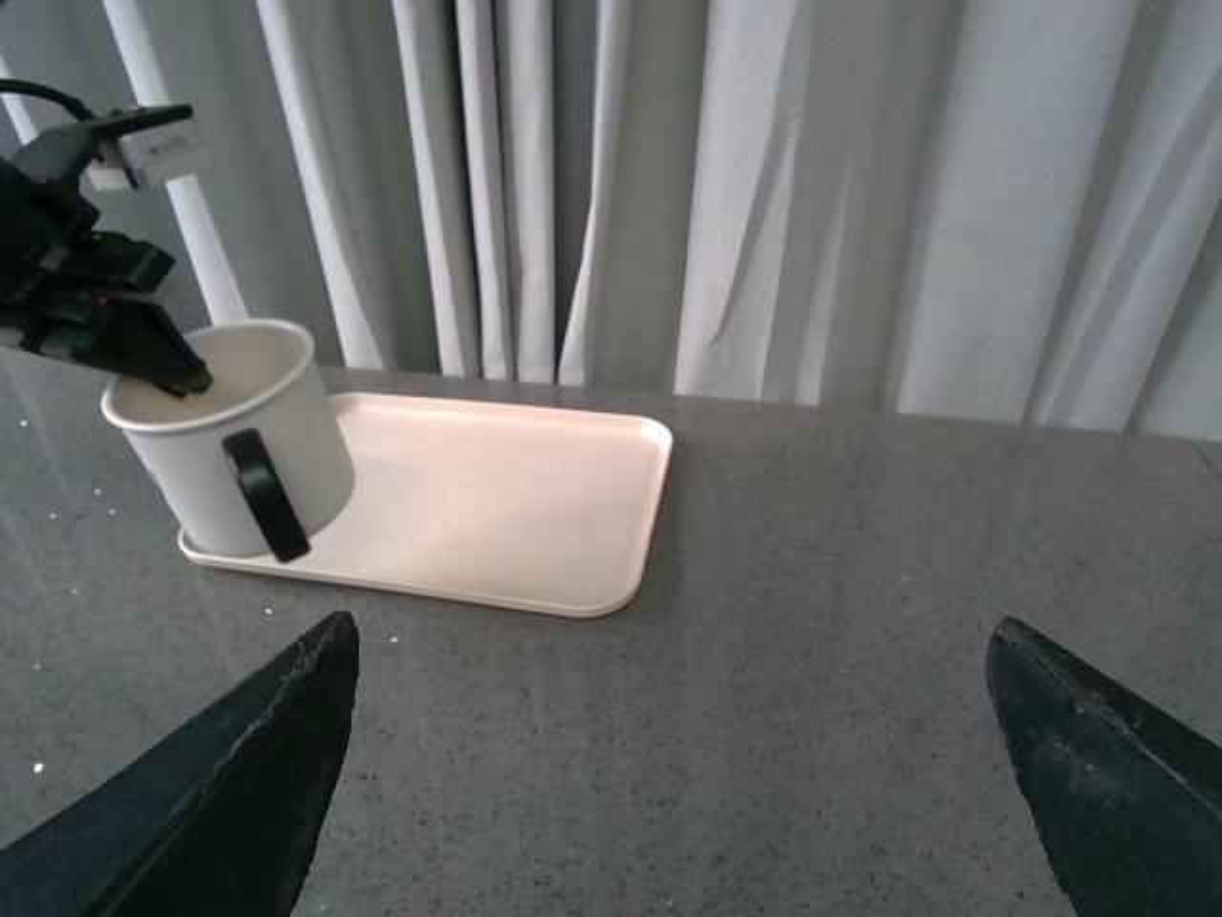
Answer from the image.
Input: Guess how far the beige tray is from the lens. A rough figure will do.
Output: 542 mm
